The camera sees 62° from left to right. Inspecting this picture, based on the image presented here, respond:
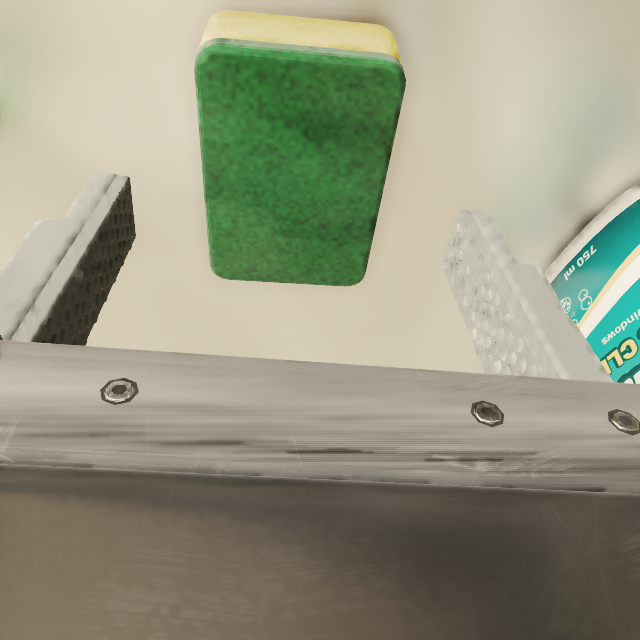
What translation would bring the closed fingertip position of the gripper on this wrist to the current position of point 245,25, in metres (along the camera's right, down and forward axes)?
(-0.016, -0.063, 0.006)

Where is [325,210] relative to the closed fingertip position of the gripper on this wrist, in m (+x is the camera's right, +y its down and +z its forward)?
(0.009, -0.011, 0.037)

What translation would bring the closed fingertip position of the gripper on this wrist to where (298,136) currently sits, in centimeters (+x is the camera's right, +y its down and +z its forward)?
(0.0, -3.1, 1.5)

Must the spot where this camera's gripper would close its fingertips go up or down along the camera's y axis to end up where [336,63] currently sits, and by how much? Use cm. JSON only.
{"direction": "up", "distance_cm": 4.7}

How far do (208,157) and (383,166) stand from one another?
6.0cm

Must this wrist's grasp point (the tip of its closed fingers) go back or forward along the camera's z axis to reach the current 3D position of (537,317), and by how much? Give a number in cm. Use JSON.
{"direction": "back", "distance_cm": 4.3}

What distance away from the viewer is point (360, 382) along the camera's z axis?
0.253 feet

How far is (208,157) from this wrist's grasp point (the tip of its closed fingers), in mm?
45

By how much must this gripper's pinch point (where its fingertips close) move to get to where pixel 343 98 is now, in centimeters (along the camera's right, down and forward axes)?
(1.5, -4.0, 0.6)

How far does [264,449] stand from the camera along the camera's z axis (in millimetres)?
66

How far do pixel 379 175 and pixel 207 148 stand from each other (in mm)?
60

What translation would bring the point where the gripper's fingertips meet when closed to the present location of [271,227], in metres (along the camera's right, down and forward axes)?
(-0.011, -0.006, 0.043)

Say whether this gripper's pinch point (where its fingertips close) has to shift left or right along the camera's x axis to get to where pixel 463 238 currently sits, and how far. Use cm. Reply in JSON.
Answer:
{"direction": "right", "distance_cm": 4.8}

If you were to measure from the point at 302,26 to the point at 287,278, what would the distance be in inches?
3.68

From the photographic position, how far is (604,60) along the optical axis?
191 mm

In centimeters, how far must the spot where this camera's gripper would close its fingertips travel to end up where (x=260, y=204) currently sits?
4.0

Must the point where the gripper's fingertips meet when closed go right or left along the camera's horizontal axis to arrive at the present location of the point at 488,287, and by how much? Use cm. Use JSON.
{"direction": "right", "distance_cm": 4.9}

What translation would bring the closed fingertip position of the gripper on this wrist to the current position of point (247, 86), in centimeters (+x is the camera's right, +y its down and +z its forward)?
(-1.5, -4.2, 0.2)

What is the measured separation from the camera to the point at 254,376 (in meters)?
0.076

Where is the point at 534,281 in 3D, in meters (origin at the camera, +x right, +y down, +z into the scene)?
(0.052, -0.009, 0.130)
